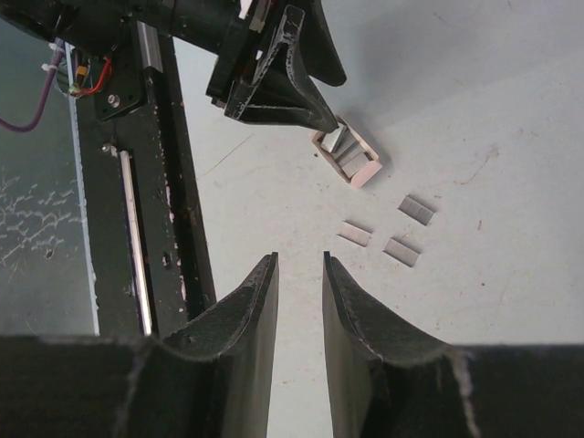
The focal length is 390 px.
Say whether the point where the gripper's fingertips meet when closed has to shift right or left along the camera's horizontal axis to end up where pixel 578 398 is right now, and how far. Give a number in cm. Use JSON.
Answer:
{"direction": "right", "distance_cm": 2.0}

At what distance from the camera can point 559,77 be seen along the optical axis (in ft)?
0.912

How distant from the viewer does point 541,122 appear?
0.280 m

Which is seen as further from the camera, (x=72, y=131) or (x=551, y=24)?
(x=72, y=131)

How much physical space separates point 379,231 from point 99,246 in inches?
12.40

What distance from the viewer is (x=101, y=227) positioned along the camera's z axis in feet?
1.470

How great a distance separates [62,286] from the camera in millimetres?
464

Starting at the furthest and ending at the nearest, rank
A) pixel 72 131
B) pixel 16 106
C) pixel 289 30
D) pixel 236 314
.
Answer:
pixel 16 106, pixel 72 131, pixel 289 30, pixel 236 314

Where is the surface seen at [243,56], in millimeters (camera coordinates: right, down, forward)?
(-30, -100, 241)

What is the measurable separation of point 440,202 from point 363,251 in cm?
7.3

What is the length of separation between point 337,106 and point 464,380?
0.338 m

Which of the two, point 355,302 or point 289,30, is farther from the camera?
point 289,30

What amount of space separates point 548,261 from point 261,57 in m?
0.240

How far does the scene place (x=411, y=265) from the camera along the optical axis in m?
0.308

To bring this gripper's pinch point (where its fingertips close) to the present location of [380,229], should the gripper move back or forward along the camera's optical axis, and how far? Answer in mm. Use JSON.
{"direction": "forward", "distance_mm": 172}

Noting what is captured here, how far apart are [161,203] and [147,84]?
0.136m

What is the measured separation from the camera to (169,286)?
1.325ft

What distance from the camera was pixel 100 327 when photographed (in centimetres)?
43.4

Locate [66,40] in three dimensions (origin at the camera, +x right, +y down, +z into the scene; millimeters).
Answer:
(-239, -189, 421)

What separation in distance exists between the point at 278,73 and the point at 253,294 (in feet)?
0.629

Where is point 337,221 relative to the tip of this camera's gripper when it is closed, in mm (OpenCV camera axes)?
(36, -15, 188)

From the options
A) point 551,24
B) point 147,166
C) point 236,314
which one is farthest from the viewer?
point 147,166

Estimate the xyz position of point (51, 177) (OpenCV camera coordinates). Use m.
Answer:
(-0.297, -0.051, 0.492)

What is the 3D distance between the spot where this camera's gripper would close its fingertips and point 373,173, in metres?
0.183

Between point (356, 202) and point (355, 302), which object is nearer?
point (355, 302)

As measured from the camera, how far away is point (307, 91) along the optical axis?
0.262 meters

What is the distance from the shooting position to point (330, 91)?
13.85 inches
